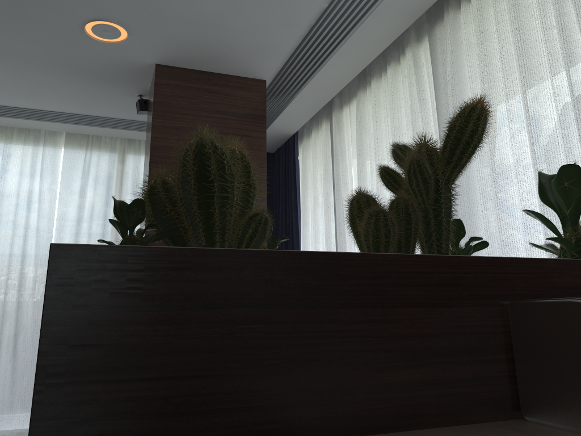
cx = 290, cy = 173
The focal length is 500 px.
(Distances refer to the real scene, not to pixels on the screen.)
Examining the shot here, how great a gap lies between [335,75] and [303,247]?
1.64 metres

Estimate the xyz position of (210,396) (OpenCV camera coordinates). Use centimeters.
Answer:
(-8, 23, 52)

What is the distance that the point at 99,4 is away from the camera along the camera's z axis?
2766mm

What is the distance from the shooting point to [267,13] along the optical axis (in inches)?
113

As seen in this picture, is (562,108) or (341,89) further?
(341,89)

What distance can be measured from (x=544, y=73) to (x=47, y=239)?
4.08m

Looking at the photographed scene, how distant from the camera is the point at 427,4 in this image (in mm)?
2811

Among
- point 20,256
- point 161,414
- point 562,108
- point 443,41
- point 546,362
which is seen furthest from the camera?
point 20,256

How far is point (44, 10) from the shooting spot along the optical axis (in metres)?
2.81

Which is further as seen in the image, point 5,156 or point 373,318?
point 5,156

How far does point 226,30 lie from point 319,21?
56cm

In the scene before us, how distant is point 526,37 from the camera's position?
7.36 feet

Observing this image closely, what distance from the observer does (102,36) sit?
10.1ft

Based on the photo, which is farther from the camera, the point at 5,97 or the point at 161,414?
the point at 5,97

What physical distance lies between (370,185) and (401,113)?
1.95 feet

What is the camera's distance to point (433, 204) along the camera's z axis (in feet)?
2.49

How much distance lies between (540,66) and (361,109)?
63.7 inches

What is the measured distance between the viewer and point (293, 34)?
122 inches

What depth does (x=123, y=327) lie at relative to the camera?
1.65ft

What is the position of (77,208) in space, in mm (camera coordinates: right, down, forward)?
(-1940, 322, 4563)

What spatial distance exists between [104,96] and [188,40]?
116 cm

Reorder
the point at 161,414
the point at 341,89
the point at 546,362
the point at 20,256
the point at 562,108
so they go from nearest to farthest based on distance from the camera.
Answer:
the point at 161,414 → the point at 546,362 → the point at 562,108 → the point at 341,89 → the point at 20,256

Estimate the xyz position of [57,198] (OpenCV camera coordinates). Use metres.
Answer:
(-2.21, 0.24, 4.76)
